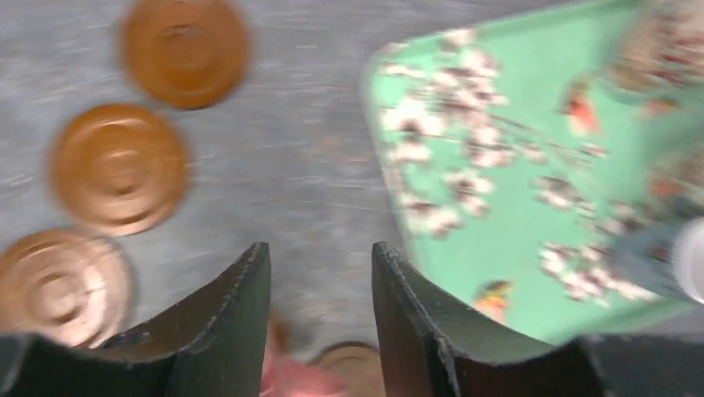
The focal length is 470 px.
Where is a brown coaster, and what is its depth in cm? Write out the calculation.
Position in the image: (185, 35)
Edges: (128, 16), (242, 73)
Span in the image = sqrt((242 - 128)^2 + (73 - 16)^2) = 127 px
True span: about 10.6 cm
Distance = focal length * true span / span in the image = 470 * 10.6 / 127 = 39.2 cm
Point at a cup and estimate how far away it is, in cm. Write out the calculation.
Position in the image: (652, 256)
Edges: (678, 298), (696, 219)
Span in the image = sqrt((696 - 678)^2 + (298 - 219)^2) = 81 px
True span: about 6.5 cm
Distance = focal length * true span / span in the image = 470 * 6.5 / 81 = 37.7 cm
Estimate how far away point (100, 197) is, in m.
0.382
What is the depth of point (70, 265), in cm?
37.4
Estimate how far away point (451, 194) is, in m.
0.430
